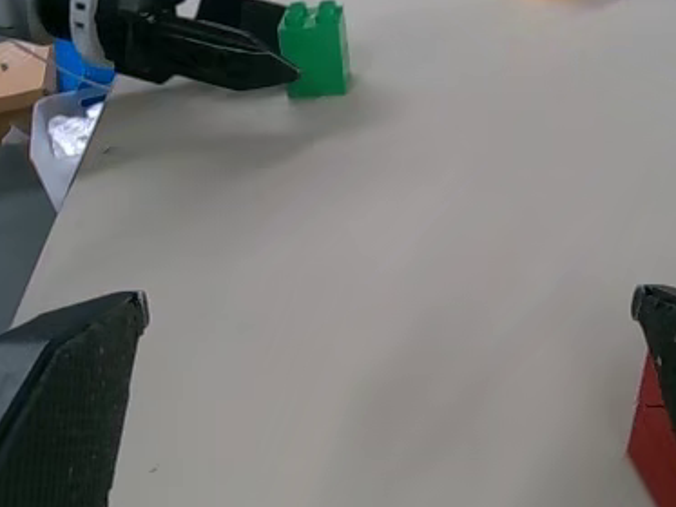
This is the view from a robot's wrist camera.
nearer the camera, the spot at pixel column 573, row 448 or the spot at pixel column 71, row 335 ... The spot at pixel column 71, row 335.
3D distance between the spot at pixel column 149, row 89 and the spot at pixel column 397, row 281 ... 23 cm.
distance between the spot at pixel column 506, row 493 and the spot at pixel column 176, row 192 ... 20 cm.
